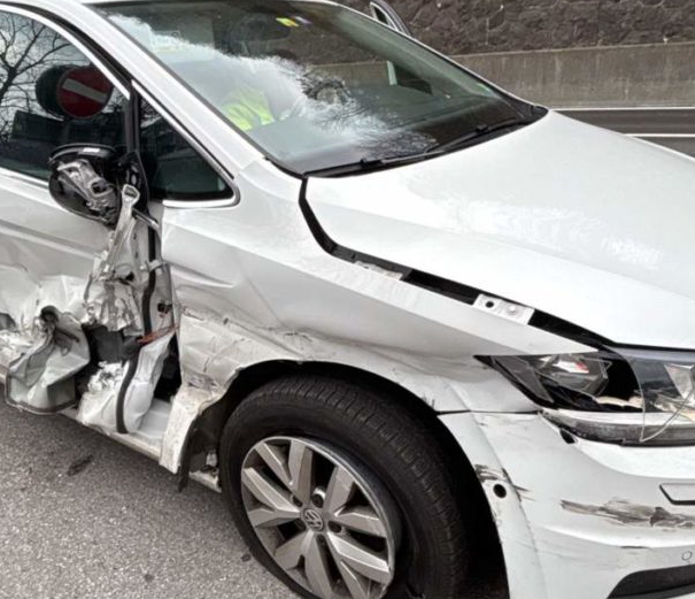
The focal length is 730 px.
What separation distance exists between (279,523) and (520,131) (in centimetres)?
158

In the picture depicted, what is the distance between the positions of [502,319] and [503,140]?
1.08 m

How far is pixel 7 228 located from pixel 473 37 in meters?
13.4

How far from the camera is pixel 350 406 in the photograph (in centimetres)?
187

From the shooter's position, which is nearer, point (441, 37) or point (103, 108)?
point (103, 108)

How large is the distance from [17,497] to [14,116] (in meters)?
1.43

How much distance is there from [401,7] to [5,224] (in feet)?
46.2

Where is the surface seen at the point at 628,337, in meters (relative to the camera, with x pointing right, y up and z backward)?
(0.59, -0.08, -1.60)

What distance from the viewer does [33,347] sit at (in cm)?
261

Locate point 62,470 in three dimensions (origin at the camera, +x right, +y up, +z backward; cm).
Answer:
(-115, -69, -288)

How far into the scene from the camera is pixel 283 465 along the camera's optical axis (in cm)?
206

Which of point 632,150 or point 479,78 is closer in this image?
point 632,150

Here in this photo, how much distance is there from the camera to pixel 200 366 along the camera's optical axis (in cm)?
215

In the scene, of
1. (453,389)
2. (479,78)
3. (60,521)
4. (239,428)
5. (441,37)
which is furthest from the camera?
(441,37)

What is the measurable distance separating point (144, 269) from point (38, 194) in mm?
516

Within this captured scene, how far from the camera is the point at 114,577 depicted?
2.33 metres

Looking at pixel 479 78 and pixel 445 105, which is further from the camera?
pixel 479 78

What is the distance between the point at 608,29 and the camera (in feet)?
42.4

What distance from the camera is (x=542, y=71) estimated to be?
1277cm

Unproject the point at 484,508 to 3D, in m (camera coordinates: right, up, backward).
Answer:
(0.34, -0.53, -1.90)

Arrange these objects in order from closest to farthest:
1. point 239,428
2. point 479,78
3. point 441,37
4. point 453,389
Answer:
point 453,389 < point 239,428 < point 479,78 < point 441,37

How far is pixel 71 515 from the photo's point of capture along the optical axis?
2.62m

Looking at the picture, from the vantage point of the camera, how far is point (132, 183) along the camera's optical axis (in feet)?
7.07
